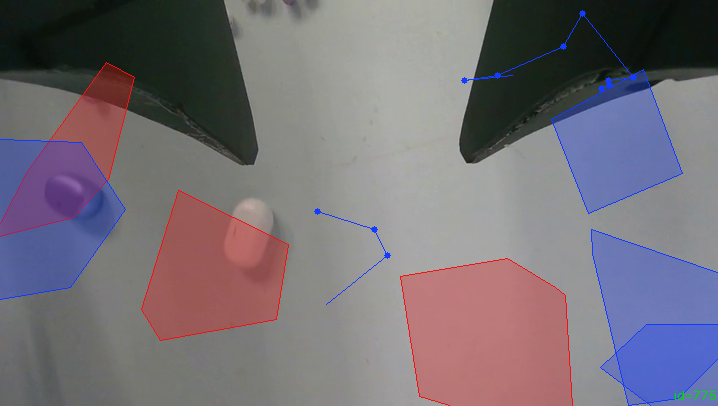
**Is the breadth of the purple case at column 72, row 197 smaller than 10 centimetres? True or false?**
True

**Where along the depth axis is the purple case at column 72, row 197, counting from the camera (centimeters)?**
38.7 centimetres.

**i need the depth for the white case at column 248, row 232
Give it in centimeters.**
Roughly 33.8 centimetres.

